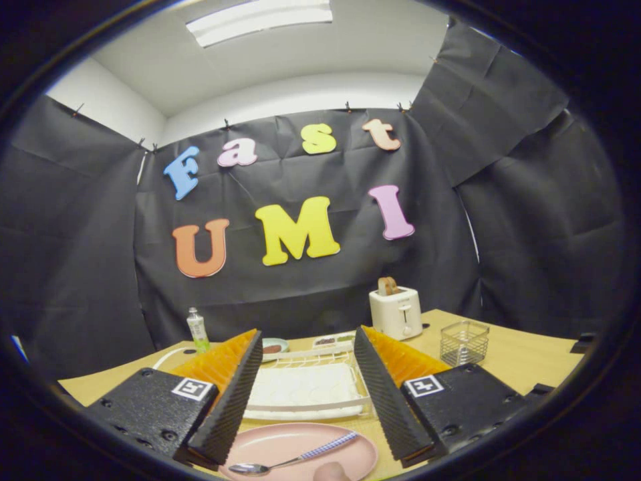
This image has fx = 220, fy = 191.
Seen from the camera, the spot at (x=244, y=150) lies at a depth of 103 cm.
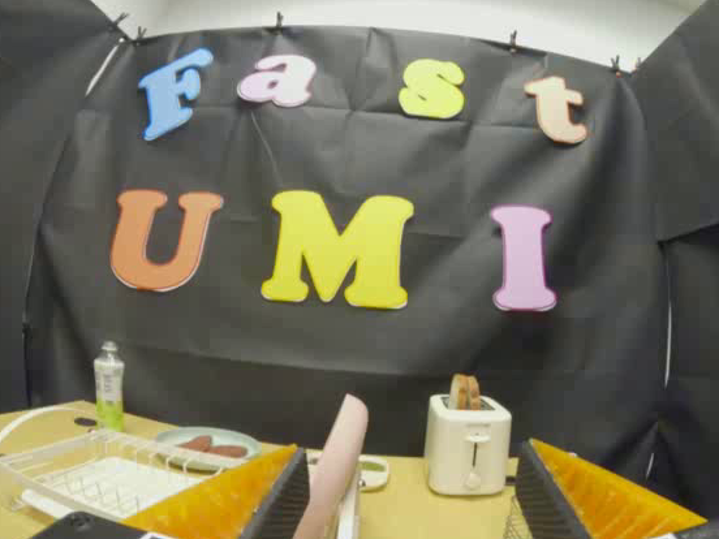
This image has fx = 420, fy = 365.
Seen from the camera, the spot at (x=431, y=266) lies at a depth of 101 cm.
